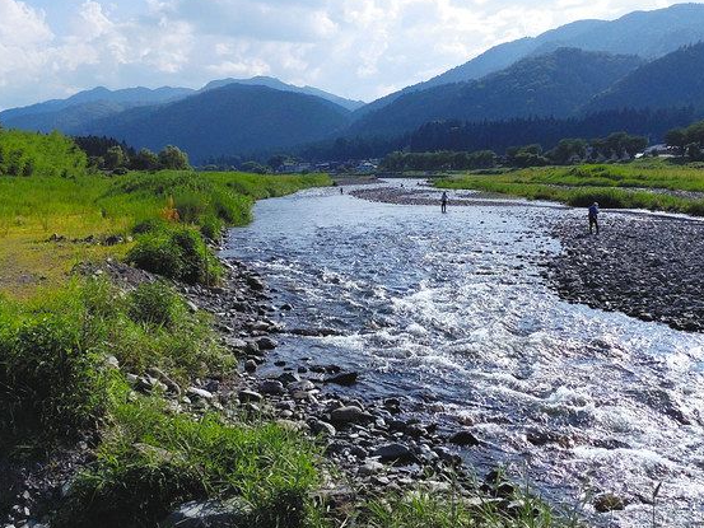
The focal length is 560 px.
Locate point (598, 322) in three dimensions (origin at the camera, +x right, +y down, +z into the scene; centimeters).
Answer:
(735, 174, 1641)

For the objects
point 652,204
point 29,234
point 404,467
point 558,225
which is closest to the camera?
point 404,467

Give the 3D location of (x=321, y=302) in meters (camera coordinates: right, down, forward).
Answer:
(-1.06, 1.33, 19.37)

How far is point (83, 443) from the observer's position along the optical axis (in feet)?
23.6

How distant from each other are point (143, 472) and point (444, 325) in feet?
36.5

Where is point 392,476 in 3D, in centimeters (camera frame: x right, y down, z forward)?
(56, 292, 764)

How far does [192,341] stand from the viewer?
1198cm

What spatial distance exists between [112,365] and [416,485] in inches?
201

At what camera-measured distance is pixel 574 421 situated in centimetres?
1001

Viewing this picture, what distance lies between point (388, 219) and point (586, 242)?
838 inches

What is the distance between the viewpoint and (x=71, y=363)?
7.39 meters

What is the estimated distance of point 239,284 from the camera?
828 inches

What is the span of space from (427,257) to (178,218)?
15552 mm

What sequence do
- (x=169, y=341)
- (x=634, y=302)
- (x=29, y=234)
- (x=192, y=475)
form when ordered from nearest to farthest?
(x=192, y=475) < (x=169, y=341) < (x=634, y=302) < (x=29, y=234)

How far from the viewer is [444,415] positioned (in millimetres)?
10293

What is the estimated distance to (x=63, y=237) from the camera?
2396cm

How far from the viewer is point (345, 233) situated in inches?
1570

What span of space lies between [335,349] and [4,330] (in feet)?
26.5

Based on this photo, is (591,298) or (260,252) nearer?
(591,298)

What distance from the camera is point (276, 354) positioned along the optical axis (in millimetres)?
13737

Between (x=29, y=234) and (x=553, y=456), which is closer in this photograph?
(x=553, y=456)

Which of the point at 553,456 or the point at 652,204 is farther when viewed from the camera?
the point at 652,204

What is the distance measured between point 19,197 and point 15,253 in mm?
19884
